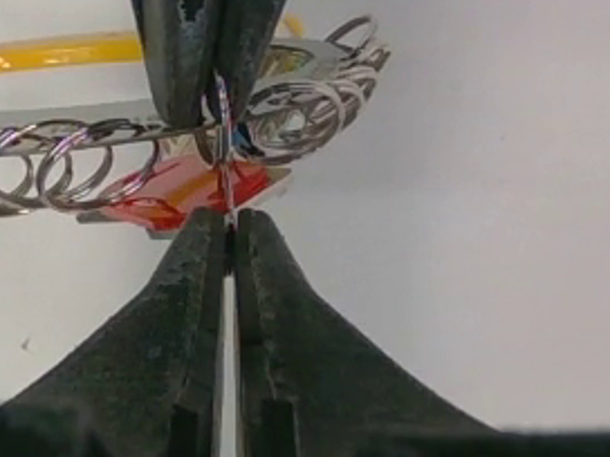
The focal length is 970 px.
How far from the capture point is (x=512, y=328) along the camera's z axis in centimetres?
40.9

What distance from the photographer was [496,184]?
0.395 m

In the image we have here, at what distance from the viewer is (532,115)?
399mm

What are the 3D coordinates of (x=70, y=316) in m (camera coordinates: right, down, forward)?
(-0.077, 0.028, 0.315)

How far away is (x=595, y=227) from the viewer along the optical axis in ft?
1.394

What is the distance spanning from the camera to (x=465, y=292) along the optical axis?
39.5 centimetres

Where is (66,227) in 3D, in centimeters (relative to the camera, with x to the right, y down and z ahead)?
(-7.8, -0.1, 31.0)

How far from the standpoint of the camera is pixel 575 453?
0.114 feet

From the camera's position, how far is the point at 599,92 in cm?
41.6

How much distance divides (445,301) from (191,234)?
0.883 ft

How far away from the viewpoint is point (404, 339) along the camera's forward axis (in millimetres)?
383

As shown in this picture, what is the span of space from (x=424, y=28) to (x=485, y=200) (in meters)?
0.075

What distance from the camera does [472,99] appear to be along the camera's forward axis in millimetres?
384

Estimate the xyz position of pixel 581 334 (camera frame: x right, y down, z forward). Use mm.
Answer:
(117, 44, 429)
